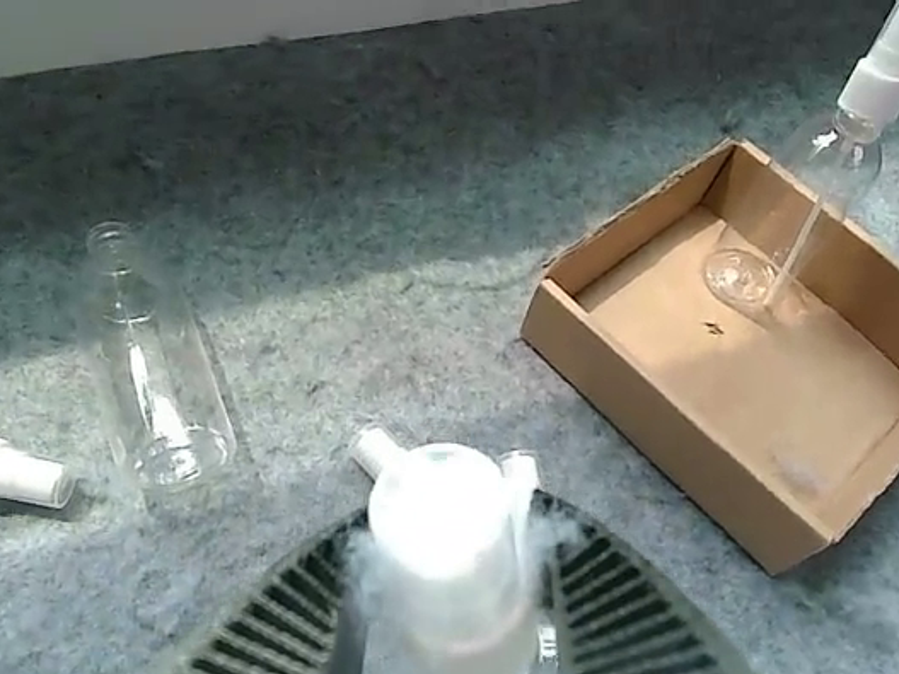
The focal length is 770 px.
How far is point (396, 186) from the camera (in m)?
0.385
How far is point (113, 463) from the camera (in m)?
0.295
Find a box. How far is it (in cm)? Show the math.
Position in the image: (652, 437)
Edge pixels: (623, 212), (898, 472)
Apparent size = sqrt((898 - 623)**2 + (472 - 212)**2) = 378 px
True size ~ 15.9 cm
Distance = focal length * true size / apparent size = 770 * 15.9 / 378 = 32.4 cm
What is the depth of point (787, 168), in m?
0.338
